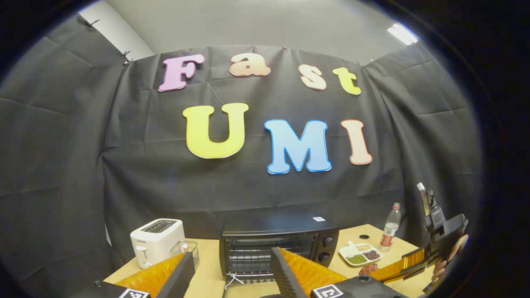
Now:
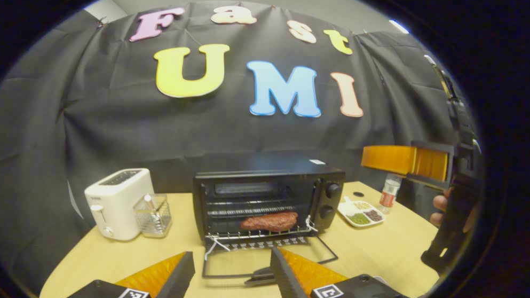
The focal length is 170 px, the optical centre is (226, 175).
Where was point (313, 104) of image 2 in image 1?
[324, 159]
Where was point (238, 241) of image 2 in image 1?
[251, 278]
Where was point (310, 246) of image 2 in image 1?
hidden
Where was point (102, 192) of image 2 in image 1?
[147, 237]
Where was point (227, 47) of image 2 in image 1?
[246, 106]
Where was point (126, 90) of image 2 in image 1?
[161, 146]
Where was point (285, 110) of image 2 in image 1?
[298, 168]
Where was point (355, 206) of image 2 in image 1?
[357, 249]
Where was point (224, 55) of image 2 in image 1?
[244, 115]
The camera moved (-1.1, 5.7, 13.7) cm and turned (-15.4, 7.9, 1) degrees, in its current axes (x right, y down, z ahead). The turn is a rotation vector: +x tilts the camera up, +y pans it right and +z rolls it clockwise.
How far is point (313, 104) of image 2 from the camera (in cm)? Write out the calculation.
In image 1: (324, 159)
Lens distortion: too large to triangulate
Estimated depth ≈ 69.4 cm
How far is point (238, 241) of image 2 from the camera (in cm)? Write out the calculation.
In image 1: (251, 278)
Lens distortion: too large to triangulate
Estimated depth ≈ 39.6 cm
